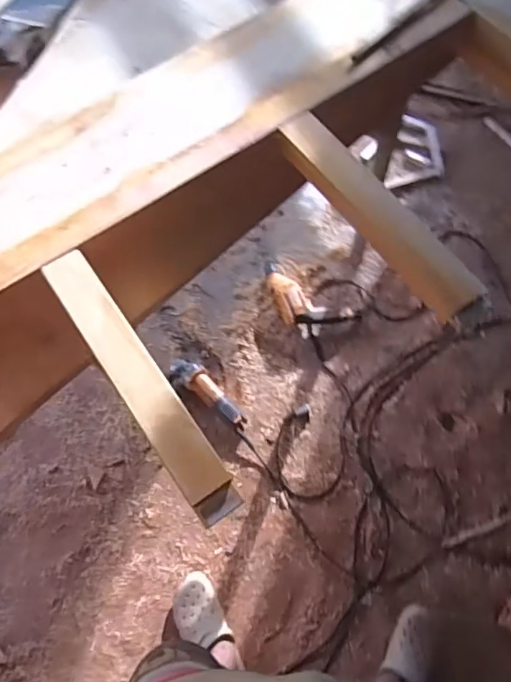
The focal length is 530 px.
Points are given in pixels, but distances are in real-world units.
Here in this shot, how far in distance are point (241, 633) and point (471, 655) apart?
1.767 feet

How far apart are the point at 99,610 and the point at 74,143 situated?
111.3cm

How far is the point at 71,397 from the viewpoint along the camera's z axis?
1507mm

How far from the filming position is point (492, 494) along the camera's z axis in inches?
53.94

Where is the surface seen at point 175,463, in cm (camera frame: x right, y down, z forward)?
(-8.0, 12.3, 52.9)

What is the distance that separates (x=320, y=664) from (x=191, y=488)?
95.8cm

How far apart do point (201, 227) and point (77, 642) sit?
3.645 ft

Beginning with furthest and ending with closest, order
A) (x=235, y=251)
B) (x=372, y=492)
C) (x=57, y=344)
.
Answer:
(x=235, y=251) > (x=372, y=492) > (x=57, y=344)

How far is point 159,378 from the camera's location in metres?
0.571

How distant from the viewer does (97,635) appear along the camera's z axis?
4.176 ft

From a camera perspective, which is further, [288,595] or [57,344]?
[288,595]

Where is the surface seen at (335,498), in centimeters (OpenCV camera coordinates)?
(21.1, 41.4, 138.4)

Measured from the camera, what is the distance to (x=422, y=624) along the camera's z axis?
1.210 m

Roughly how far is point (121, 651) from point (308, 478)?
61.3 centimetres

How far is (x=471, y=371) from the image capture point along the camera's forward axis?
1.487m

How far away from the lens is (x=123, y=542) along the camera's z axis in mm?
1360

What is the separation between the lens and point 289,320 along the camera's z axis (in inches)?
59.73

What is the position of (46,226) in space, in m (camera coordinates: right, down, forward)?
(-0.262, -0.144, 0.660)

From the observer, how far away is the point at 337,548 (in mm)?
1341

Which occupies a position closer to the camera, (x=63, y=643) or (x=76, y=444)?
(x=63, y=643)

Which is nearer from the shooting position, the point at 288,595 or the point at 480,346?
the point at 288,595

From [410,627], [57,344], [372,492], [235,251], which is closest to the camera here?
[57,344]

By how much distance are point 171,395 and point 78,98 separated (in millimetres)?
550
